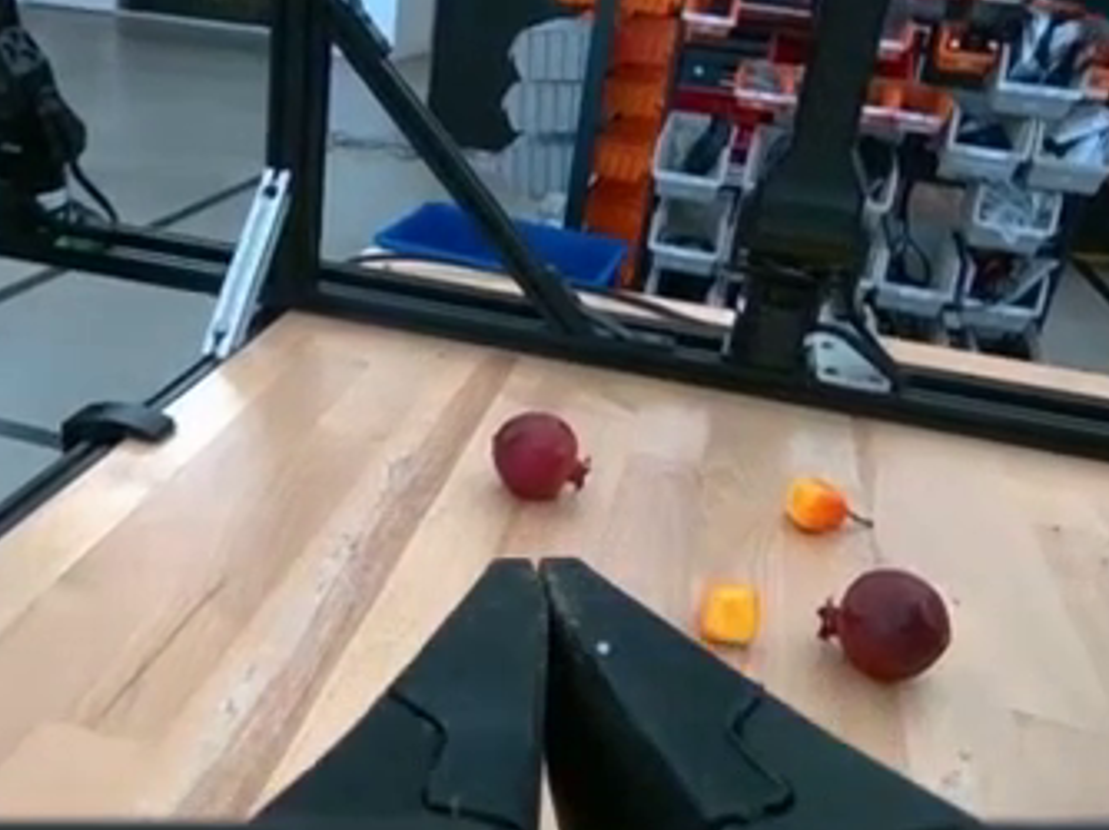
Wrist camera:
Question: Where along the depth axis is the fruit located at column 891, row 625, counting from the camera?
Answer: Maybe 46.7 cm.

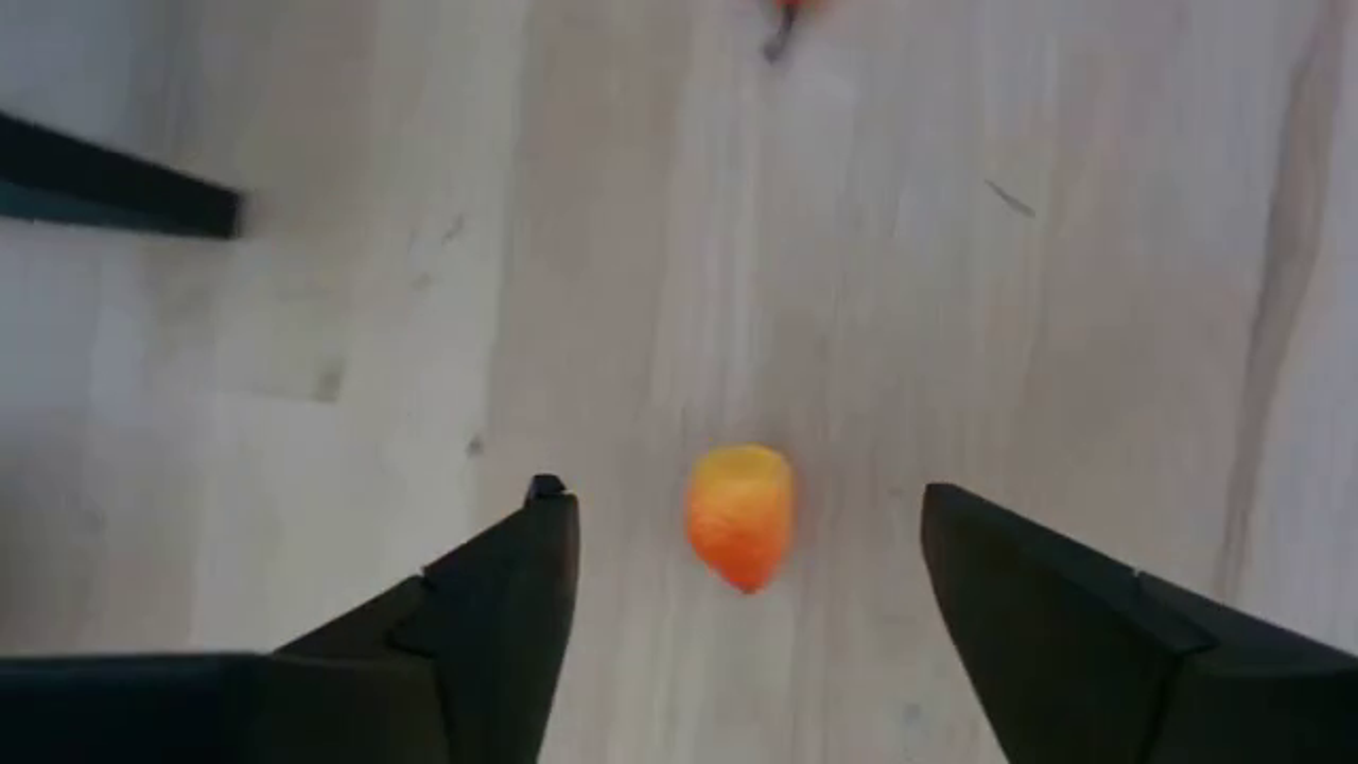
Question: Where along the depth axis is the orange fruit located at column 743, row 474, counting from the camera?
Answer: Maybe 15.6 cm.

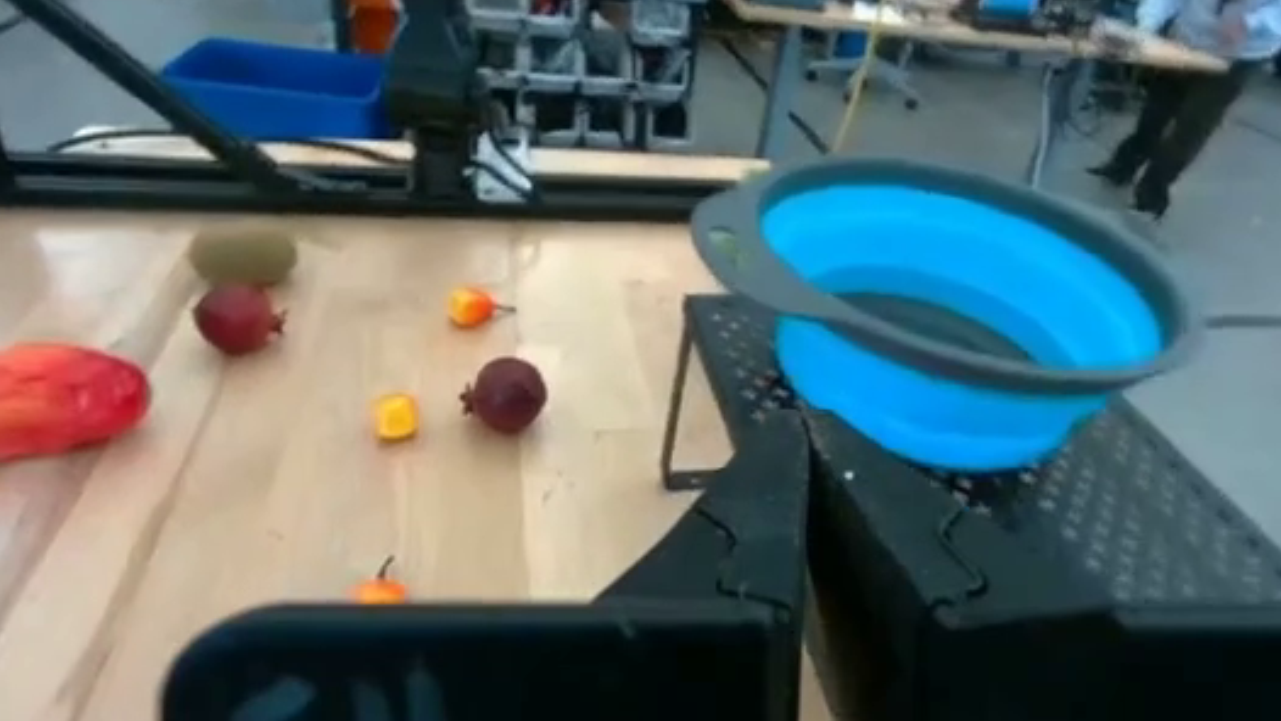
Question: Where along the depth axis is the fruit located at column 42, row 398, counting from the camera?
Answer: Maybe 42.9 cm.

